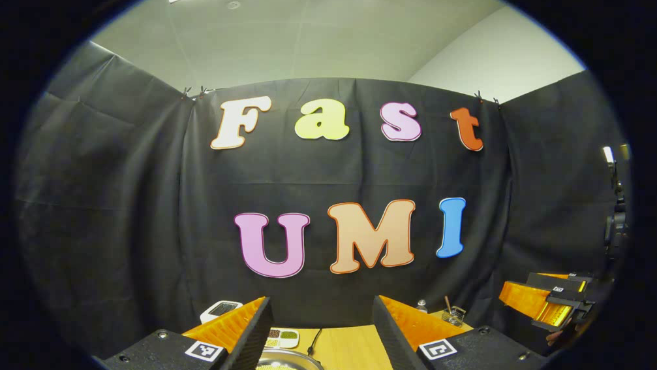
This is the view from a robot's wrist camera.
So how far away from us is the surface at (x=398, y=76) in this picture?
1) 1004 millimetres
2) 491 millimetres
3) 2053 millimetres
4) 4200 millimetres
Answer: 3
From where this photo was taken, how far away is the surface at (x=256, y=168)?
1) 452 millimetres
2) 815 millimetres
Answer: 2
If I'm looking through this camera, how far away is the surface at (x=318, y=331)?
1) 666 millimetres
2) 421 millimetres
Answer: 1
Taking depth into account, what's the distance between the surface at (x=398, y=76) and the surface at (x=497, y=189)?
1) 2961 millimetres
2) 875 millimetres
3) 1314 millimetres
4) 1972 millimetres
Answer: 4
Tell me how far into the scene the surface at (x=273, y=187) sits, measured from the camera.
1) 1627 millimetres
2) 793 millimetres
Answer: 2
